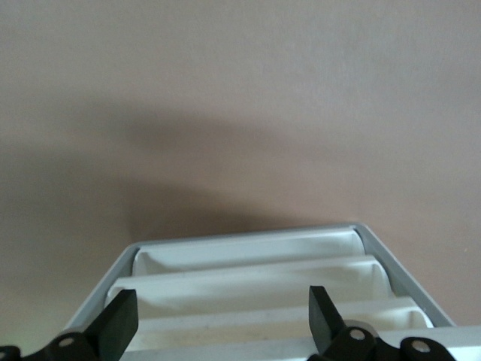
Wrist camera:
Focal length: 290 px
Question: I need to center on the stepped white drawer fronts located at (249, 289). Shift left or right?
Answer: With the gripper as reference, the stepped white drawer fronts located at (249, 289) sits to the right.

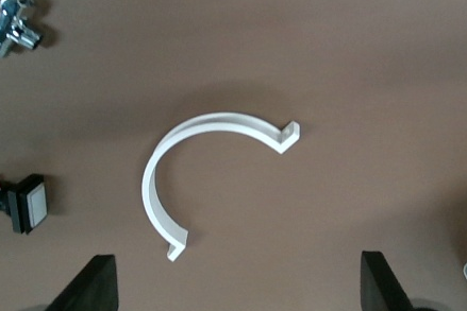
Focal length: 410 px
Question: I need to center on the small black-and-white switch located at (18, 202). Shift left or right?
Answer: With the gripper as reference, the small black-and-white switch located at (18, 202) sits to the left.

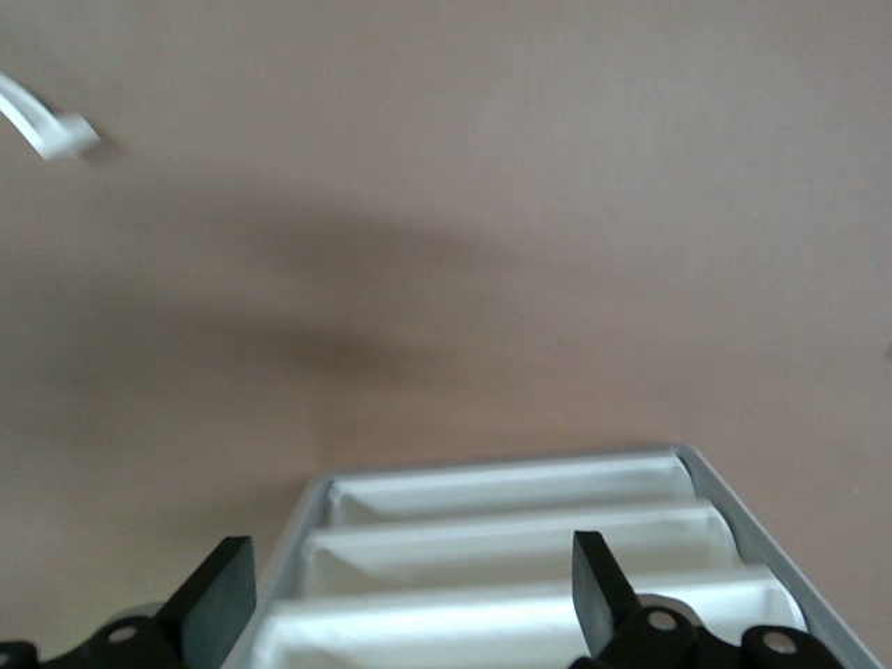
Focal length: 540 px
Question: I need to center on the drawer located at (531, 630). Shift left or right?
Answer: With the gripper as reference, the drawer located at (531, 630) sits to the right.

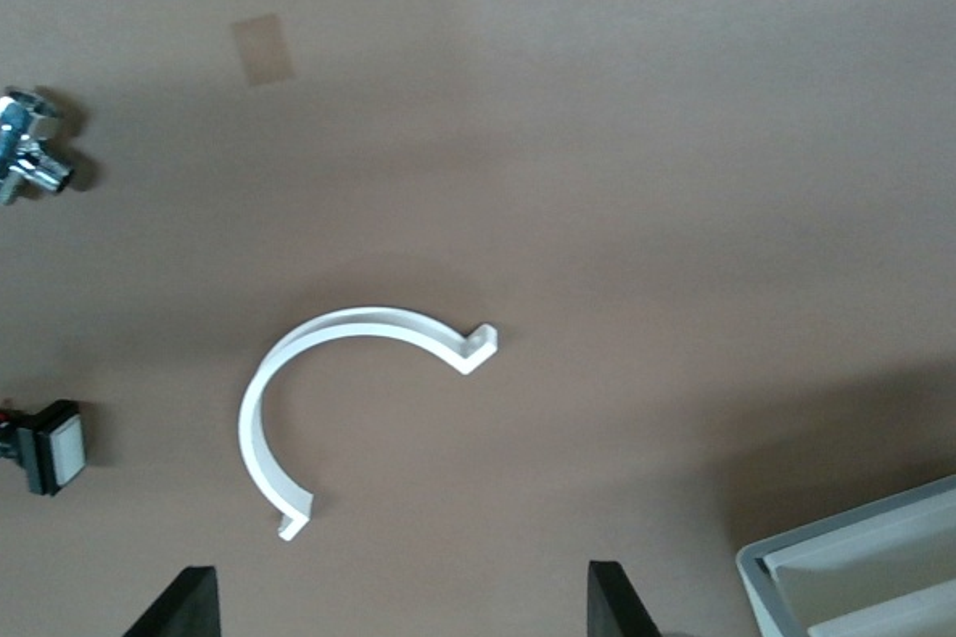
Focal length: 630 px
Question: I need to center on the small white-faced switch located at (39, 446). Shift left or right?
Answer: With the gripper as reference, the small white-faced switch located at (39, 446) sits to the left.

